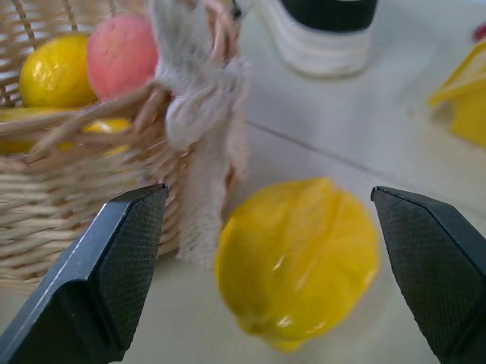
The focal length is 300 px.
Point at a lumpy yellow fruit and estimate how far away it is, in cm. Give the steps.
Location: (300, 258)
Opposite edges: (254, 194), (338, 323)
Apparent span = √((338 − 254)² + (323 − 194)²) = 154 px
Actual span ≈ 7.7 cm
Distance from the camera = focal length × actual span ÷ apparent span = 300 × 7.7 ÷ 154 = 15.0 cm
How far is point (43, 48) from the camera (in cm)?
21.8
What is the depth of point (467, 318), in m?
0.060
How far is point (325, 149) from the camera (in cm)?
25.1
